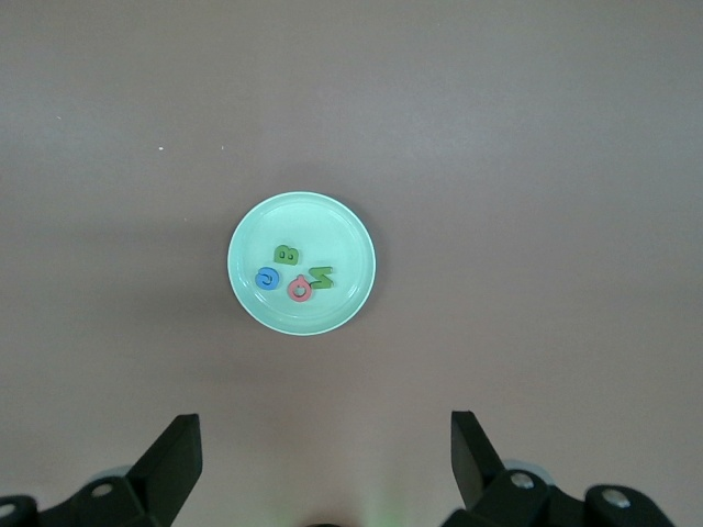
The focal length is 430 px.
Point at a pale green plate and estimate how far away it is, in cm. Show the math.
Location: (297, 235)
Opposite edges: (227, 264), (375, 264)
Apparent size = 375 - 227 = 148 px
True size ~ 19.8 cm
Distance = focal length * true size / apparent size = 430 * 19.8 / 148 = 57.5 cm
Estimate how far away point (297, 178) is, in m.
0.57
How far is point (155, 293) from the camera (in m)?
0.60
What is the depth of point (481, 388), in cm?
64.1
